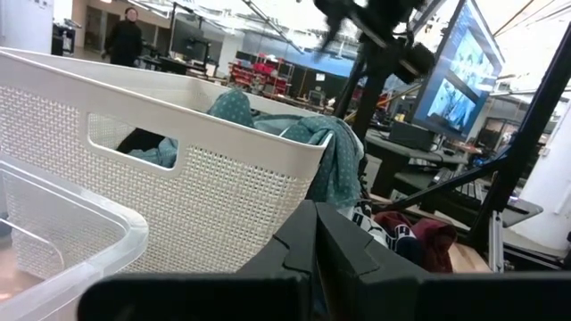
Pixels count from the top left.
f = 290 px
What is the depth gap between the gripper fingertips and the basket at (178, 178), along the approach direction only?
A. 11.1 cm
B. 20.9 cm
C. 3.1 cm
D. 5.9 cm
A.
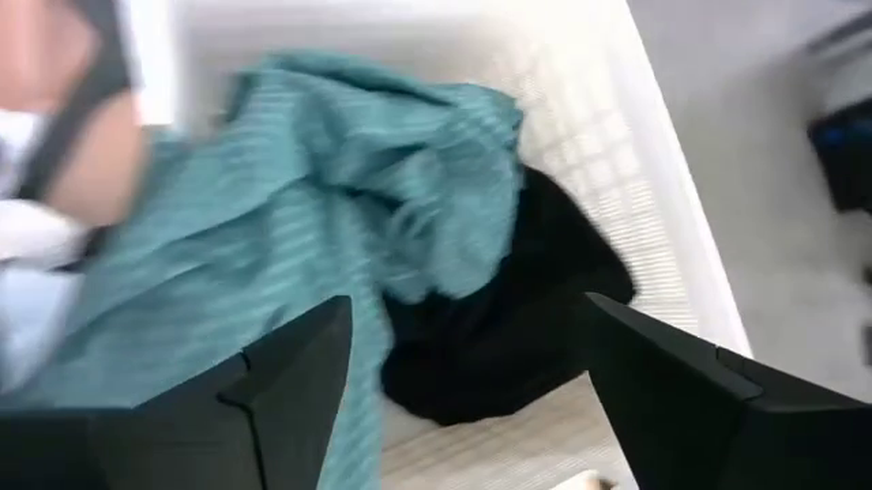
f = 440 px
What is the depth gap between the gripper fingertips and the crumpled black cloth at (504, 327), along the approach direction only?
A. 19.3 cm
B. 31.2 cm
A.
